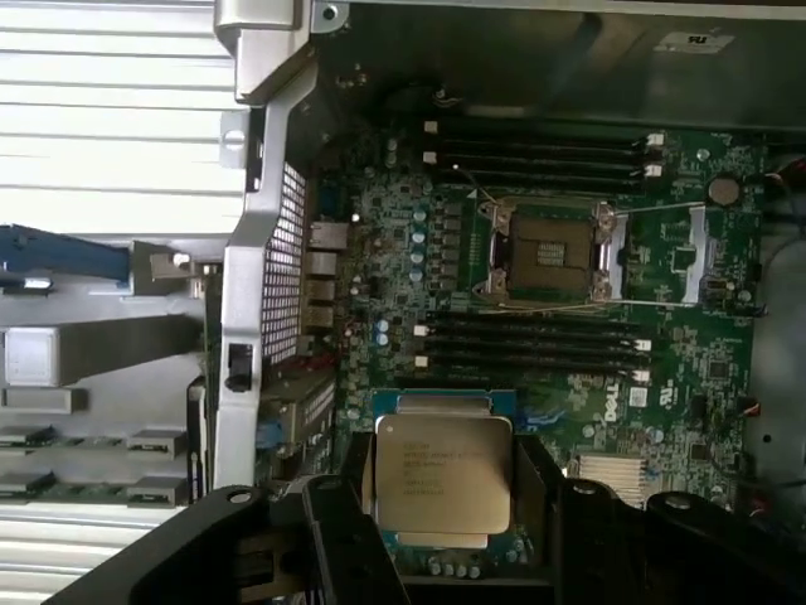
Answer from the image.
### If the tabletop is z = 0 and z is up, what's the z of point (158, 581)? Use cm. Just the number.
28.6

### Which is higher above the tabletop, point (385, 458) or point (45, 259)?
point (385, 458)

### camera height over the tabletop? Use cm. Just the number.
35.7

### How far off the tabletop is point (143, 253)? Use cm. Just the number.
2.7

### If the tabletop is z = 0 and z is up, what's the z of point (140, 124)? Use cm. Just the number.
0.0

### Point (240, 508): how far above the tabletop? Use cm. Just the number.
26.7

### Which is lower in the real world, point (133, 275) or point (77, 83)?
point (77, 83)

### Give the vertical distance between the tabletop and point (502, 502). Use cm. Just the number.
22.0

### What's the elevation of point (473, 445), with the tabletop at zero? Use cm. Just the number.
21.9

